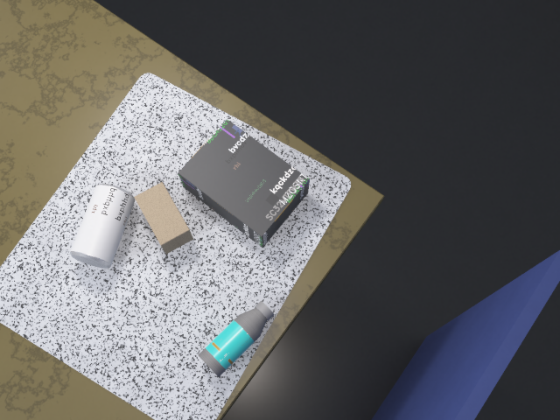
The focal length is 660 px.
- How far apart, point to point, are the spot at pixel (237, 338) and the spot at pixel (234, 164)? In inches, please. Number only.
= 11
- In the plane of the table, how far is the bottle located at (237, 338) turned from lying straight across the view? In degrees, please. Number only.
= 45
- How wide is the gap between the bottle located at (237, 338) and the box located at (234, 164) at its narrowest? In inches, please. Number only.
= 4
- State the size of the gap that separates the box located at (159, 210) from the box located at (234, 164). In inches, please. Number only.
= 1
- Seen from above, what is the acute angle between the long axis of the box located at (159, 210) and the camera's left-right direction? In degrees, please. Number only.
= 60
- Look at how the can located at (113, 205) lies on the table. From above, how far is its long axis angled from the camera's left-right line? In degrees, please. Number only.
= 75
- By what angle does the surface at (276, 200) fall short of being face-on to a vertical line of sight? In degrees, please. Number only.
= 0
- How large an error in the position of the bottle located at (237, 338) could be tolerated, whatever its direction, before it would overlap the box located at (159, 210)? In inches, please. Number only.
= 6
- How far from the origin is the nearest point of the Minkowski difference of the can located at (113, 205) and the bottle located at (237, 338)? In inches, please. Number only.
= 8
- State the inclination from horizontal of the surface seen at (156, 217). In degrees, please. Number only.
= 0
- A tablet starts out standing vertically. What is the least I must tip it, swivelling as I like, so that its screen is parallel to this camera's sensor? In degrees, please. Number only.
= 71
